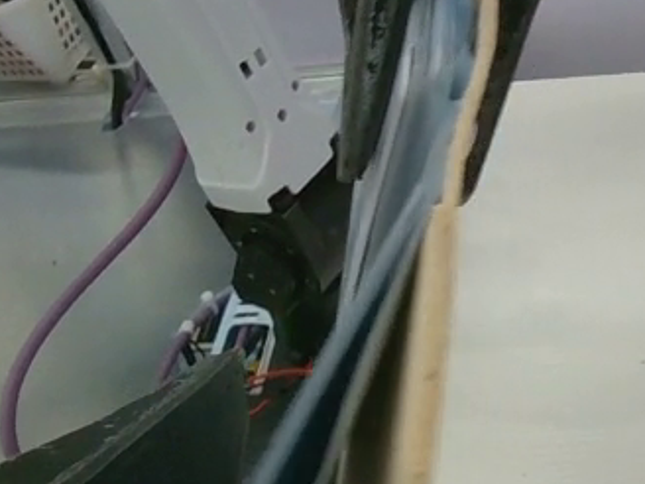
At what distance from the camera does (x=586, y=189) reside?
1.966 ft

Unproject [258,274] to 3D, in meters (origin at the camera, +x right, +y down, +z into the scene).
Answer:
(-0.032, 0.018, 0.473)

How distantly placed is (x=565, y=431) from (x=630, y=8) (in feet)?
1.299

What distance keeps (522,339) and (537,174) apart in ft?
0.515

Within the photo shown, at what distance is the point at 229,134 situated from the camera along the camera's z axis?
422mm

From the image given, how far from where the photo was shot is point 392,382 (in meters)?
0.110

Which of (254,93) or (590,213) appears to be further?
(590,213)

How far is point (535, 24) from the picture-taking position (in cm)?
72.1

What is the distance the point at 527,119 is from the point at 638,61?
0.137 meters

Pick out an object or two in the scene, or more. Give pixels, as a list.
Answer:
- holder (410, 449)
- thin blue-grey layers (323, 390)

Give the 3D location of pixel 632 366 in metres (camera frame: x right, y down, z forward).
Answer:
(0.185, 0.075, 0.484)

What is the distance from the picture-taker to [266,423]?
0.518 m

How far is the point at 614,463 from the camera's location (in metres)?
0.444

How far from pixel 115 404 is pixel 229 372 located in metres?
0.455

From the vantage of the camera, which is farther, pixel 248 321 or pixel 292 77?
pixel 248 321

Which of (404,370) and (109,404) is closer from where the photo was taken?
(404,370)

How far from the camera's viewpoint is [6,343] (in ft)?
2.099

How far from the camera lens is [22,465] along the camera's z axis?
4.01 inches
